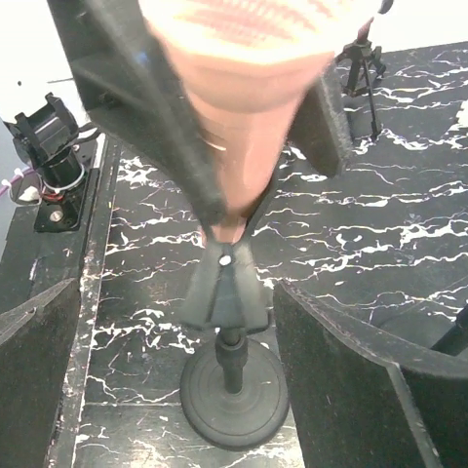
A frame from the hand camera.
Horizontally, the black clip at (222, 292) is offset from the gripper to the right.
